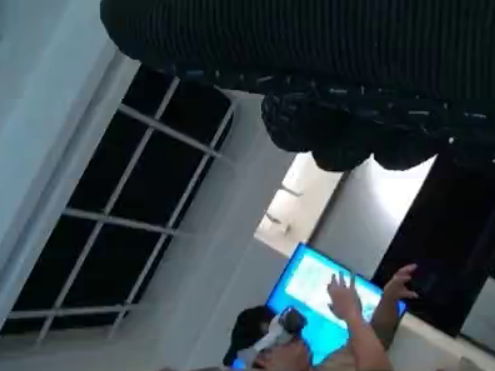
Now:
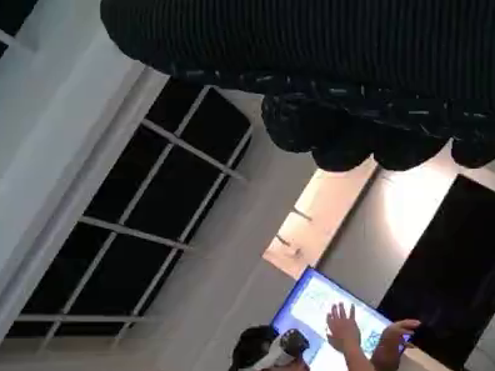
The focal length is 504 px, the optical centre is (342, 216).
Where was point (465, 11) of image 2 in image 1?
on the gripper
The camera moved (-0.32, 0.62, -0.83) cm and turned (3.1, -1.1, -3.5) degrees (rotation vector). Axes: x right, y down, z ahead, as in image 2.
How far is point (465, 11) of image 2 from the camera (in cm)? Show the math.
In image 1: it moves with the camera, so can't triangulate
Estimated depth ≈ 6.2 cm
